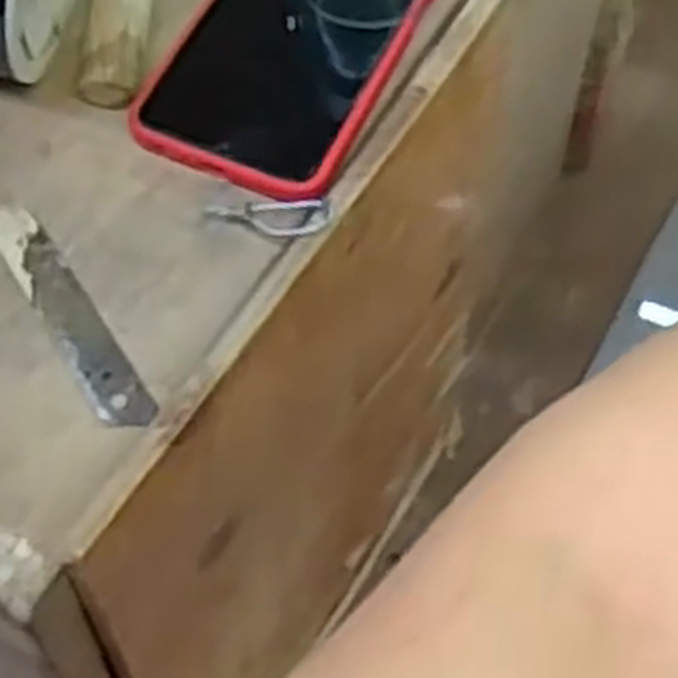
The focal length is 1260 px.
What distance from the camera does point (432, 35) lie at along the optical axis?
1.547 ft

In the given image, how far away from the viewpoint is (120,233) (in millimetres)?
435

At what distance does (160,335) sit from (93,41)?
4.75 inches

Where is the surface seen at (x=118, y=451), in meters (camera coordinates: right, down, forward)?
(-0.070, 0.035, 0.395)

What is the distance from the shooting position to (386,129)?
44.6 centimetres

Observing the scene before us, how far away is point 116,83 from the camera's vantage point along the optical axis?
45.3cm

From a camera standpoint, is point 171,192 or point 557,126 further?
point 557,126

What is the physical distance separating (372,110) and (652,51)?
0.563 m

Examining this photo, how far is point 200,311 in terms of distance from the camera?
42.4 centimetres

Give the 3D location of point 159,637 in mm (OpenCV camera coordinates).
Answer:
(-65, 108, 457)

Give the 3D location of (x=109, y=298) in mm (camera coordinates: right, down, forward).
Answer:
(-77, -14, 421)

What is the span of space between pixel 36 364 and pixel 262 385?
3.06 inches

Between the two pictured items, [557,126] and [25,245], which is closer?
[25,245]

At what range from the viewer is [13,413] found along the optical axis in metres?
0.401

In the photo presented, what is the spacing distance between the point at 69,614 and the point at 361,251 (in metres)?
0.167

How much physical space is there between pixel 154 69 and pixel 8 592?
0.653 ft

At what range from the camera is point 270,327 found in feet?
1.370

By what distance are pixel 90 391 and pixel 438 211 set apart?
197 mm

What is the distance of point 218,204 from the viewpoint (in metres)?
0.438

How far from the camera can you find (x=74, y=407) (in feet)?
1.319
